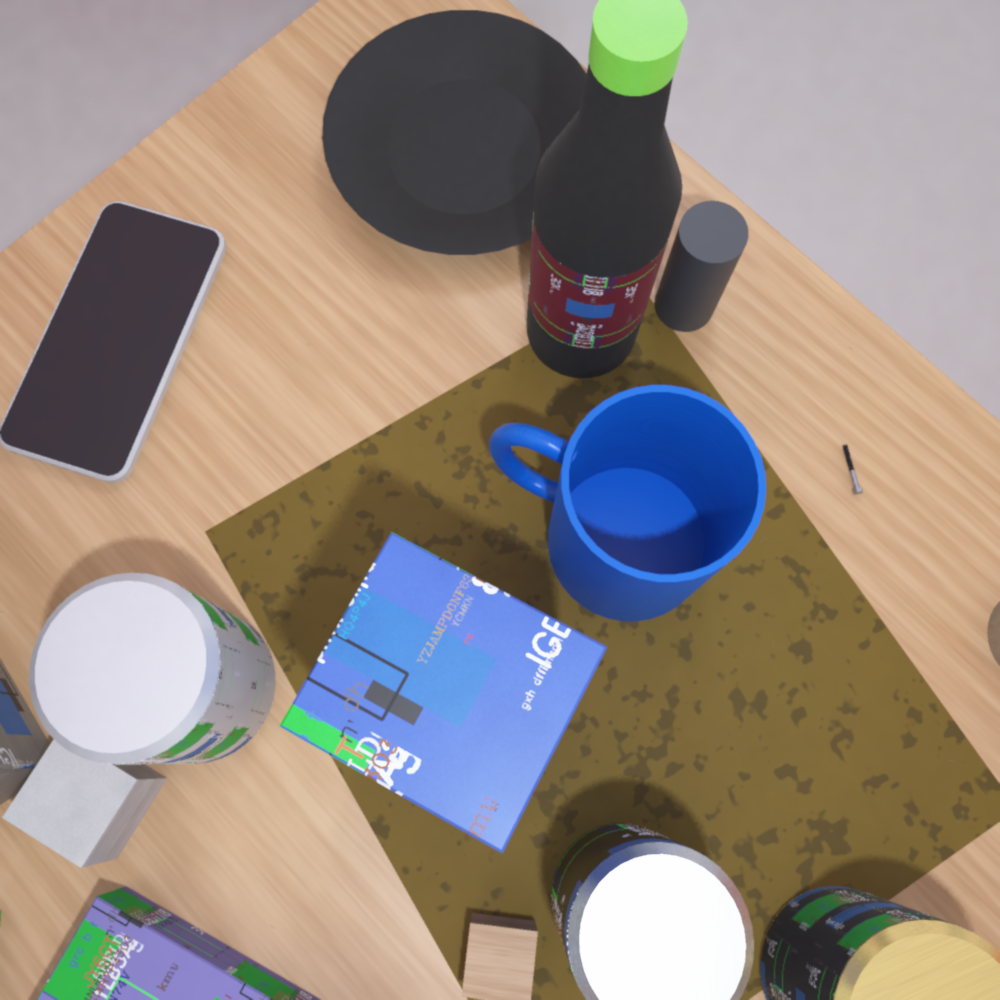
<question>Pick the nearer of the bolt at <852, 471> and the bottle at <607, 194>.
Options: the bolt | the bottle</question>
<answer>the bottle</answer>
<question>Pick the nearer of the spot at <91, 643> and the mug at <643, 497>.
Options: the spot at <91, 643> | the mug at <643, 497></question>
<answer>the spot at <91, 643></answer>
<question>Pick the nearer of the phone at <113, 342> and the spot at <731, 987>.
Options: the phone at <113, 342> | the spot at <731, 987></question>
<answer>the spot at <731, 987></answer>
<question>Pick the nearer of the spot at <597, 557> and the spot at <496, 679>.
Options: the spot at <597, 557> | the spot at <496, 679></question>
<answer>the spot at <496, 679></answer>
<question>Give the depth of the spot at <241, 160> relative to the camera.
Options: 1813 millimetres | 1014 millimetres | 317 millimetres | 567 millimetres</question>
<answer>567 millimetres</answer>
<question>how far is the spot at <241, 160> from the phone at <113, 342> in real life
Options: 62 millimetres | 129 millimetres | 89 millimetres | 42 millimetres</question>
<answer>129 millimetres</answer>
